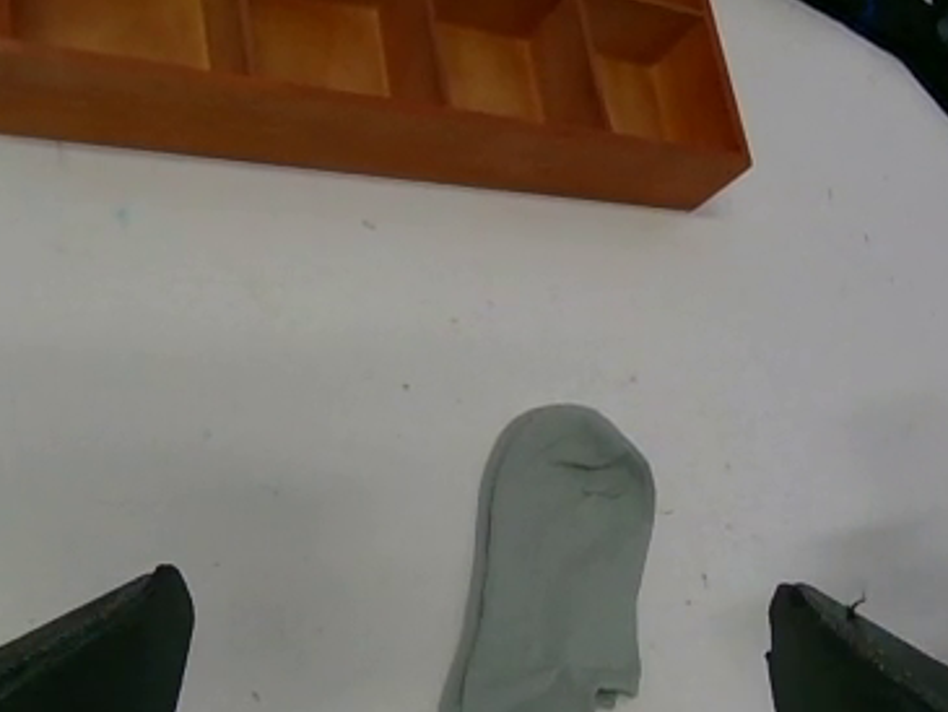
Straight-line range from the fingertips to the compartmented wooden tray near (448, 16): 418mm.
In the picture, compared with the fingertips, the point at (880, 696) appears lower.
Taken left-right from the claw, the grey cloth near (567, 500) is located 26mm right.
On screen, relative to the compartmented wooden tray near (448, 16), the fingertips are lower.
